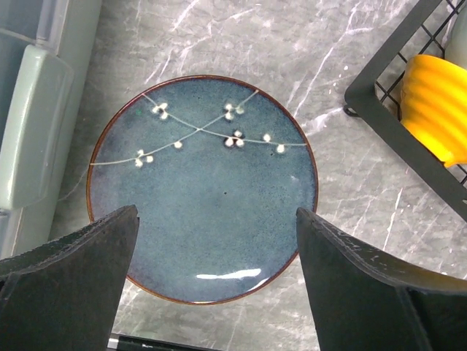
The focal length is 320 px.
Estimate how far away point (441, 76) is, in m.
0.24
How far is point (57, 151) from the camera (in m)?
0.24
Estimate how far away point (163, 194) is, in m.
0.30
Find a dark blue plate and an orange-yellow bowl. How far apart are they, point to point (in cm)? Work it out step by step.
Dark blue plate: at (202, 157), depth ≈ 30.4 cm
Orange-yellow bowl: at (462, 117), depth ≈ 23.3 cm
Difference across the image ≈ 20.1 cm
Depth difference = 30.4 - 23.3 = 7.1 cm
Distance = √(difference across the image² + depth difference²) = √(20.1² + 7.1²) = 21.3 cm
